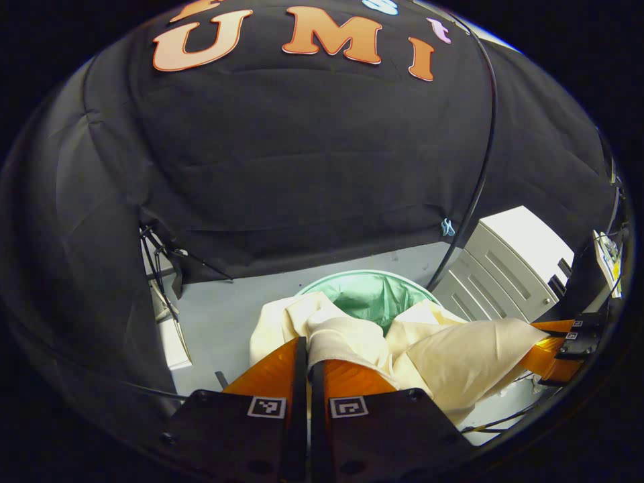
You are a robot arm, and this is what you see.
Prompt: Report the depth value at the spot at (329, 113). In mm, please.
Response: Approx. 572mm.

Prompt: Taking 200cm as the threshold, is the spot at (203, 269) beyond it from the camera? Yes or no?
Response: No.

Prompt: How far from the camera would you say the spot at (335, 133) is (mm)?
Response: Approx. 634mm.

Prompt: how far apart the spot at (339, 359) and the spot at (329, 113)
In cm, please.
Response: Approx. 71.7cm.

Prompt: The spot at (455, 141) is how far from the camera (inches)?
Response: Approx. 28.0in.

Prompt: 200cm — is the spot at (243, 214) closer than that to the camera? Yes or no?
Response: Yes.

